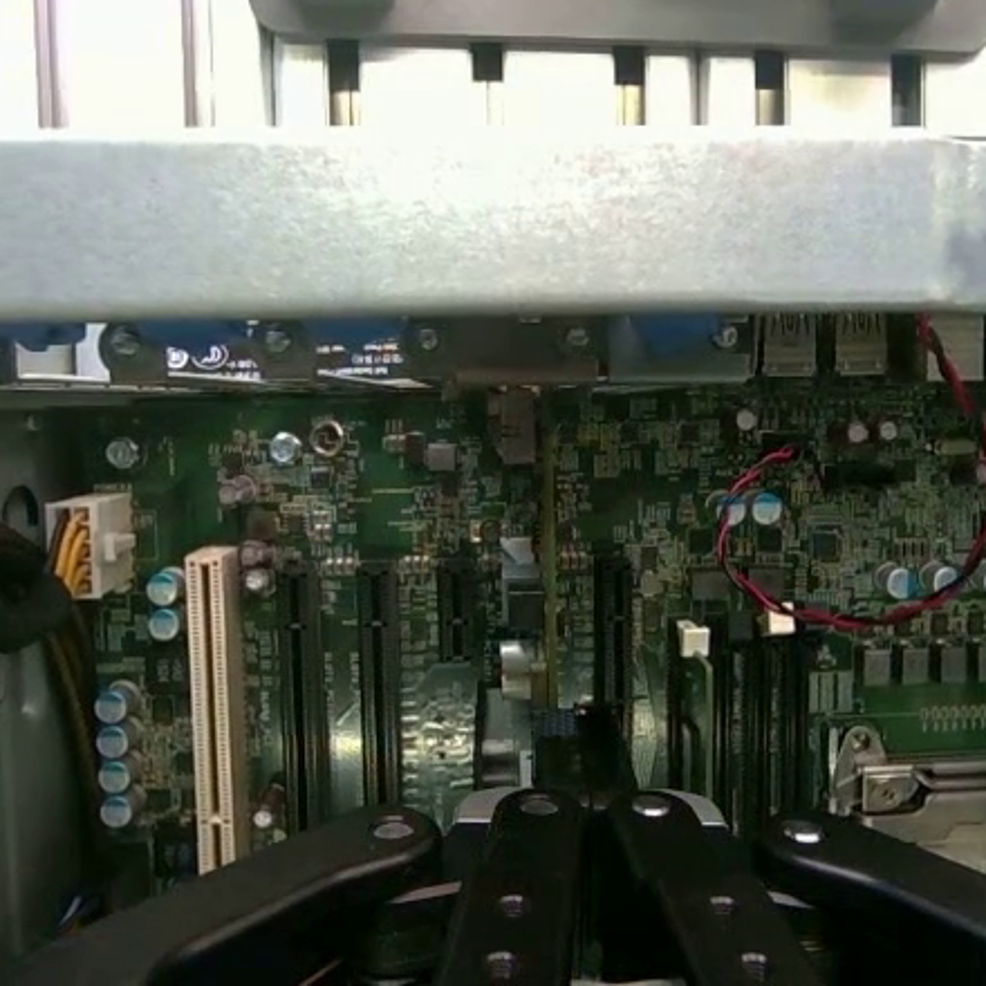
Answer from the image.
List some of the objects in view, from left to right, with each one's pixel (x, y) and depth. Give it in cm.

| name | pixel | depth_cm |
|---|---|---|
| white power connector | [108, 538] | 21.1 |
| white power connector | [693, 639] | 21.7 |
| white power connector | [771, 624] | 21.8 |

